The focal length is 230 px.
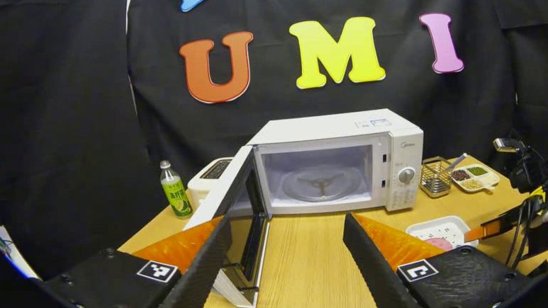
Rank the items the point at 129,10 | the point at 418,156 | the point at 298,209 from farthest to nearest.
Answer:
the point at 129,10
the point at 298,209
the point at 418,156

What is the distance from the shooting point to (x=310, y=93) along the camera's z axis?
0.781 m

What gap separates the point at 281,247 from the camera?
464 mm

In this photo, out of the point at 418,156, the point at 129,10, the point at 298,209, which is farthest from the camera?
the point at 129,10

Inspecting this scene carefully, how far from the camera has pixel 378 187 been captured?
0.496 meters

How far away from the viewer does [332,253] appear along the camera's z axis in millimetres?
417

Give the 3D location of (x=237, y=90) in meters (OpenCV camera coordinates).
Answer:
(-0.139, -0.260, 0.798)

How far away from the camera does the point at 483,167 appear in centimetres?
49.6

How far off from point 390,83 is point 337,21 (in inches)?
13.23

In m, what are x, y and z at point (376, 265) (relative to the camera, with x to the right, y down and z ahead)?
(0.047, 0.064, 0.089)

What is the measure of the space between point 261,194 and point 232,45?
61.6 centimetres

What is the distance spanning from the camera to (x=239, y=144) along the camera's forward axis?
0.854m

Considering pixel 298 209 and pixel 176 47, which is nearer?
pixel 298 209

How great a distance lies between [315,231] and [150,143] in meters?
0.774

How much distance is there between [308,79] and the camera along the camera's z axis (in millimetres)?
766

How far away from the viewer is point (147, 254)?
94 millimetres

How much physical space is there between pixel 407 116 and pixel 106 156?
1.192m

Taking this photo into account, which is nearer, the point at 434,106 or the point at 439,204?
the point at 439,204

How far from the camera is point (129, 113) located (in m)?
0.797

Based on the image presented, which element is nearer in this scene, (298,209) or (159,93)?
(298,209)

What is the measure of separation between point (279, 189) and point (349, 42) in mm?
633

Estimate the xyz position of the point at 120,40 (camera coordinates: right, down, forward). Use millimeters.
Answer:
(-677, -504, 687)

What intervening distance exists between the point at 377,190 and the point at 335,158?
198 millimetres
